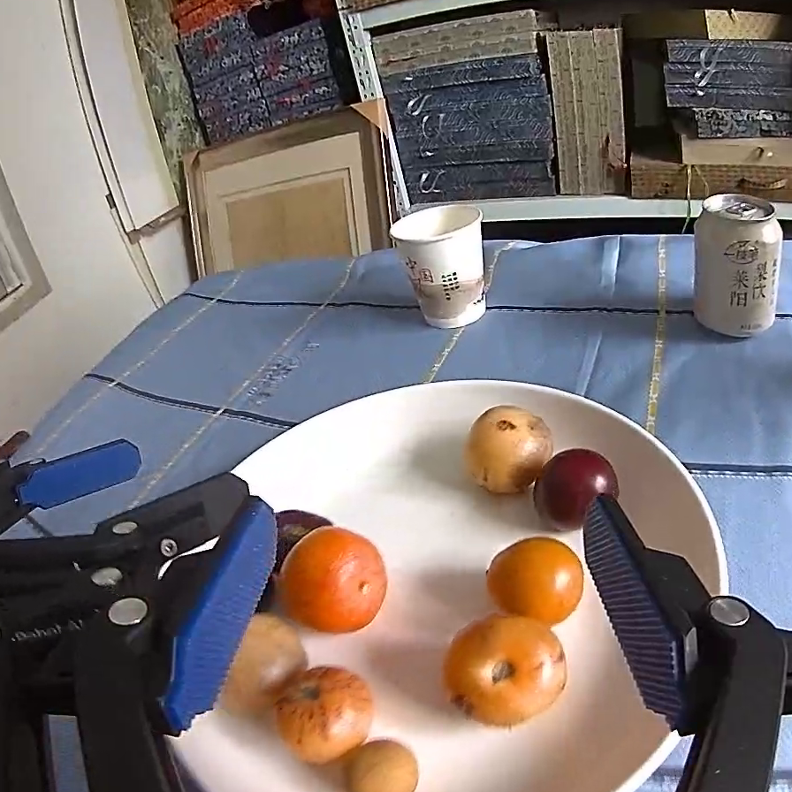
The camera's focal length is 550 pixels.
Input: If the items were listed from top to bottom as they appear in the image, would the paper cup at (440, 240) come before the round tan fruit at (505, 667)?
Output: yes
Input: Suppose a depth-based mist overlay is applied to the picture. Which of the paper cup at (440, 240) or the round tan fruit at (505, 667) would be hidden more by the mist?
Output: the paper cup
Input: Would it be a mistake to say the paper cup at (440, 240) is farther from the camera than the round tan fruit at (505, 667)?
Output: no
